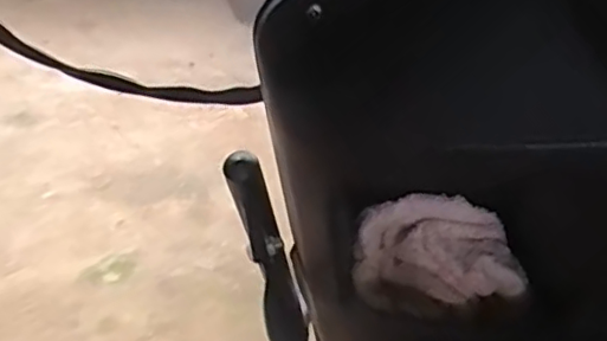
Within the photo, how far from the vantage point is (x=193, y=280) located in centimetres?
141.0

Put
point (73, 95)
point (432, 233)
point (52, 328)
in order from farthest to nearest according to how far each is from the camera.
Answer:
point (73, 95) → point (52, 328) → point (432, 233)

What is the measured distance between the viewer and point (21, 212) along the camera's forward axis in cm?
160.7

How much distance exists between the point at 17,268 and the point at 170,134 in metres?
0.552

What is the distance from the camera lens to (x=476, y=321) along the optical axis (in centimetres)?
39.4

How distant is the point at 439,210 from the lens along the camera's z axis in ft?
1.440

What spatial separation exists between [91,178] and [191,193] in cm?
28.3

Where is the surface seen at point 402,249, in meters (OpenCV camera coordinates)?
(0.062, 0.049, 0.438)

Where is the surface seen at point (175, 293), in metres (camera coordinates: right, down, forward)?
(-0.248, 0.238, 1.378)

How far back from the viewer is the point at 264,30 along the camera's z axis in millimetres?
265

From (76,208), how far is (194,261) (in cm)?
37.8

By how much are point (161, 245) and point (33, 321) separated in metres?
0.300

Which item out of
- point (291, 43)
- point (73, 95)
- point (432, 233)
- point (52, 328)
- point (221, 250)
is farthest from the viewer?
point (73, 95)

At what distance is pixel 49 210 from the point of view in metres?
1.637

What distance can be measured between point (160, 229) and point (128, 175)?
26.6cm

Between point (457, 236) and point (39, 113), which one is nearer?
point (457, 236)

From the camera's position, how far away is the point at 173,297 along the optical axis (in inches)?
53.82

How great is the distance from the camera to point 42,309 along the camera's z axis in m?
1.343

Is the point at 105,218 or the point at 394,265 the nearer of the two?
the point at 394,265

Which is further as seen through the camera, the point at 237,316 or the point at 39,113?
the point at 39,113

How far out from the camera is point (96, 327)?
1299 mm

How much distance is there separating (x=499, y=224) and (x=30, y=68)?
2.056 m

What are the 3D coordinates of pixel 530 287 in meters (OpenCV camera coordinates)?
(0.137, 0.070, 0.421)
